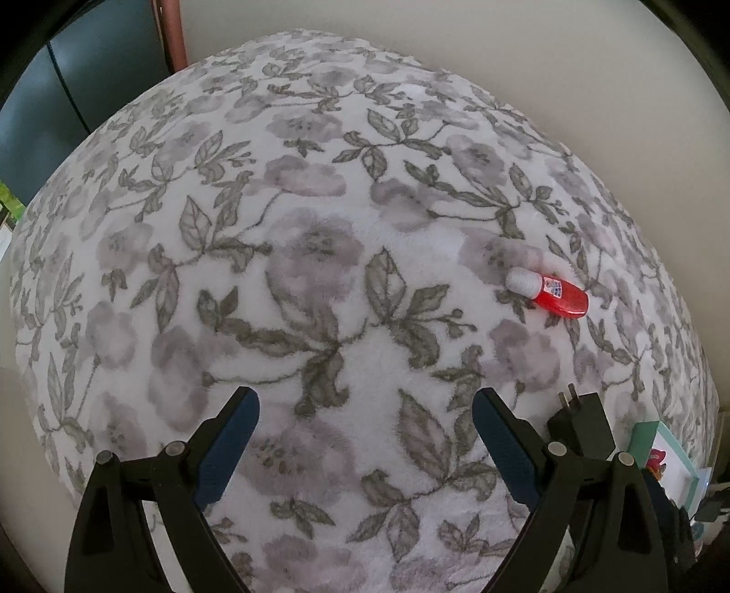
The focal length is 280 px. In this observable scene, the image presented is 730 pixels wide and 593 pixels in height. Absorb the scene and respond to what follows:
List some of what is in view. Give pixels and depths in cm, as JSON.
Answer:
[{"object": "charger", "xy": [582, 426], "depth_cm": 12.8}]

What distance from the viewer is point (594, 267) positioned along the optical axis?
7.90 inches

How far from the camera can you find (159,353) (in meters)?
0.141

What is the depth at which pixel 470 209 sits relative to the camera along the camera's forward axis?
19.9 cm

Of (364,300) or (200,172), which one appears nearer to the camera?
(364,300)

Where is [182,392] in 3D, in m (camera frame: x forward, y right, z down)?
(0.137, -0.108, 0.047)

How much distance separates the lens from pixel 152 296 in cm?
15.2

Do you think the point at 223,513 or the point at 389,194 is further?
the point at 389,194

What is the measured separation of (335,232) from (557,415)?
0.195 m

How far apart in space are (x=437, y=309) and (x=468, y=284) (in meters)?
0.030

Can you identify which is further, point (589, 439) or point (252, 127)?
point (252, 127)

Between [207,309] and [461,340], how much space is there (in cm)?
15.7

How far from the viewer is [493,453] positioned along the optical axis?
0.086 meters

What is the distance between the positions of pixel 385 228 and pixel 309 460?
0.149m

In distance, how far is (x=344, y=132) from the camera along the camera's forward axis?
0.214m

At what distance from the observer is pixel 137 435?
0.403ft

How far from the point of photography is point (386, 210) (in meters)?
0.185

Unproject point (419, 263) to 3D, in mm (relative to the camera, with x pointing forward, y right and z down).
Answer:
(176, 35, -32)
